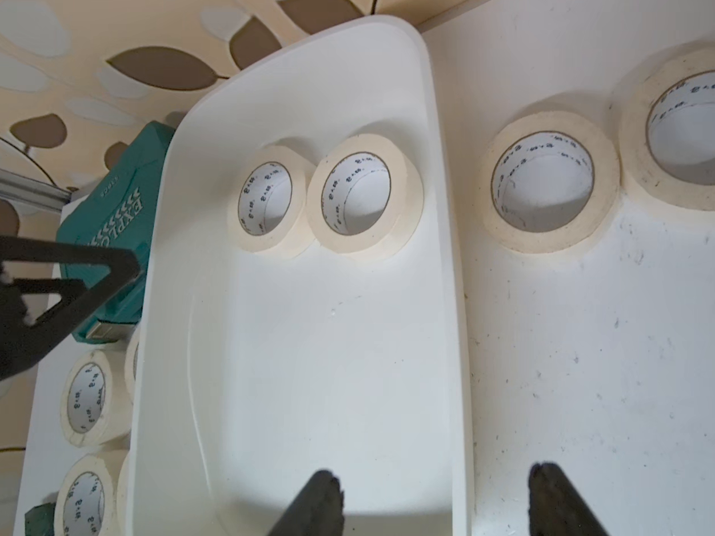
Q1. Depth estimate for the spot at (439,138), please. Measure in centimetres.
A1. about 28.2 centimetres

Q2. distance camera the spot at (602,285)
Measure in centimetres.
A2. about 27.6 centimetres

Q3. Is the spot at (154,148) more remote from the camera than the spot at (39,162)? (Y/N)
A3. N

